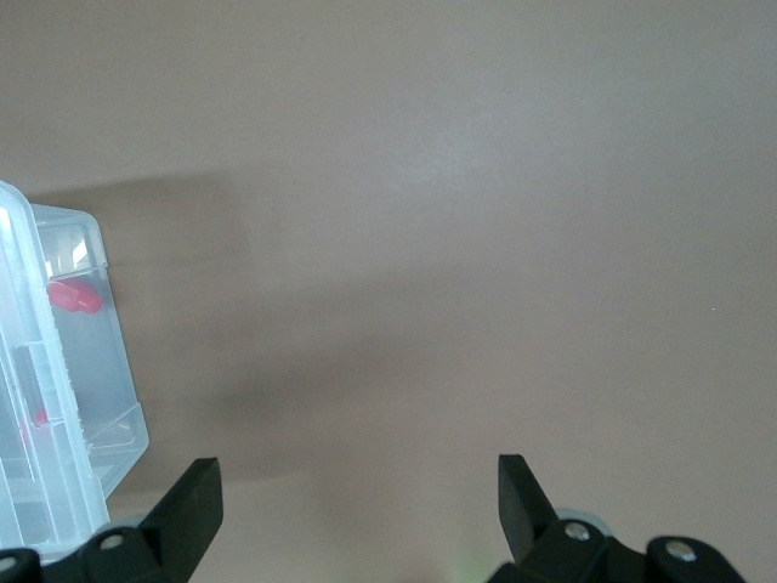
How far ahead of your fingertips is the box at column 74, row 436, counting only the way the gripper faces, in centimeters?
About 28.5 centimeters
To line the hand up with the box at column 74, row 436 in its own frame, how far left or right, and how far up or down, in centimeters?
29.8 centimeters to the left, then 11.4 centimeters down
